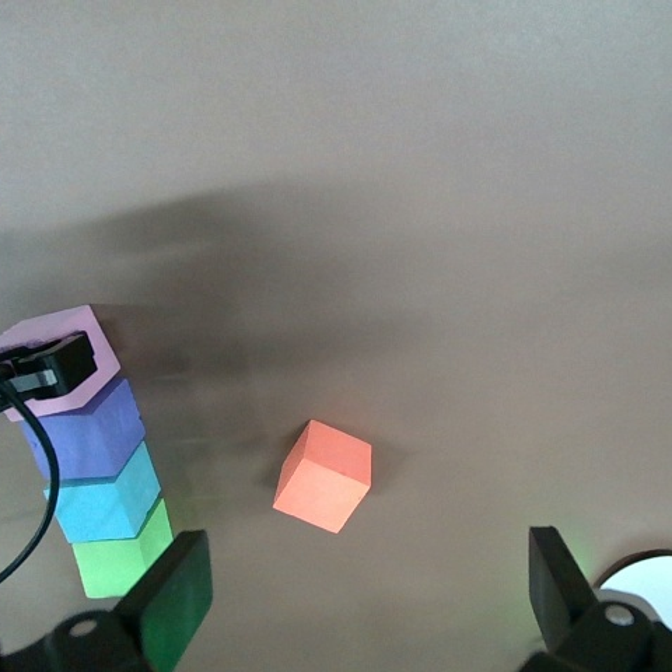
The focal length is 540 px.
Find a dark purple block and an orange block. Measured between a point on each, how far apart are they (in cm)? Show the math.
Dark purple block: pixel (94, 437), depth ≈ 41.1 cm
Orange block: pixel (325, 475), depth ≈ 43.9 cm
Offset in the image plane ≈ 17.6 cm
Depth offset = 43.9 - 41.1 = 2.8 cm
Distance = √(offset in the image plane² + depth offset²) = √(17.6² + 2.8²) = 17.8 cm
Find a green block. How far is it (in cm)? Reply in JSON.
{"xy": [114, 566], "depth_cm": 46.8}
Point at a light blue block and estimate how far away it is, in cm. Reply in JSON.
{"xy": [98, 510], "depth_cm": 43.7}
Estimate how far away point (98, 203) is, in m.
0.40
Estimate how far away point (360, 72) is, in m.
0.37
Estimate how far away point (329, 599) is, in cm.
58.3
